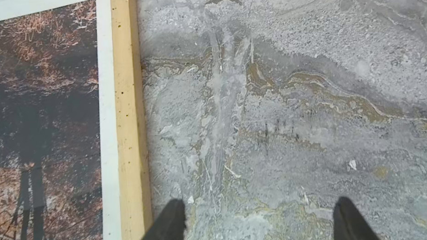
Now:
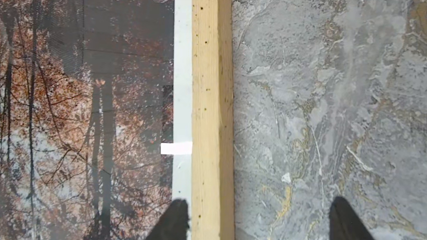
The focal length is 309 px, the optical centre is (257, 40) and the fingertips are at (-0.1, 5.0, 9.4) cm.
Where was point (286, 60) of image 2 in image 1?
[182, 118]
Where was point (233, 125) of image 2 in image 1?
[150, 172]
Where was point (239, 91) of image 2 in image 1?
[154, 147]
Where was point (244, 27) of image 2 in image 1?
[153, 101]
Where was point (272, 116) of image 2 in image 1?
[177, 158]
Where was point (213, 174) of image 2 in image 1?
[138, 208]
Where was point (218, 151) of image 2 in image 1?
[141, 190]
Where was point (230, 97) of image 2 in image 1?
[146, 152]
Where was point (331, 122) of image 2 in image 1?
[213, 152]
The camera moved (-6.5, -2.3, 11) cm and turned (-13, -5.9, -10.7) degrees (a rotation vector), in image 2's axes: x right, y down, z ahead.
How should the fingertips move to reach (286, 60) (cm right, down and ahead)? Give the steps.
Match in image 1: (182, 118)
Lens distortion: small
Without the rotation = (182, 118) rotated by (13, 5.9, 10.7) degrees = (210, 34)
Shift in x = 210 - 286 = -76 px
Pixels from centre = 210 - 257 = -47 px
Depth = (focal length × move right - pixels from centre × move ahead) / shift = (309 × (-6.5) - (-47) × 11) / (-76) = (-2008.5 - (-517)) / (-76) = -1491.5 / (-76) = 19.6 cm
Right of the camera = (x - centre x) × depth / focal length = (286 - 257) × 19.6 / 309 = 1.8 cm
Down from the camera = (y - centre y) × depth / focal length = (60 - 40) × 19.6 / 309 = 1.3 cm
From the fingertips = (right, down, depth) - fingertips = (1.8, 1.3, 19.6) - (-0.1, 5.0, 9.4) = (1.9, -3.7, 10.2) cm
Would closing now pinch that exact spot? no
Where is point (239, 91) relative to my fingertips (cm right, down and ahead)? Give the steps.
Match in image 1: (154, 147)
Lens distortion: small
Without the rotation = (154, 147) rotated by (13, 5.9, 10.7) degrees = (181, 55)
Shift in x = 181 - 239 = -58 px
Pixels from centre = 181 - 257 = -76 px
Depth = (focal length × move right - pixels from centre × move ahead) / shift = (309 × (-6.5) - (-76) × 11) / (-58) = (-2008.5 - (-836)) / (-58) = -1172.5 / (-58) = 20.2 cm
Right of the camera ≈ -1.2 cm
Down from the camera ≈ 3.1 cm
From the fingertips = (right, down, depth) - fingertips = (-1.2, 3.1, 20.2) - (-0.1, 5.0, 9.4) = (-1.1, -1.9, 10.8) cm
Would closing now pinch that exact spot? no
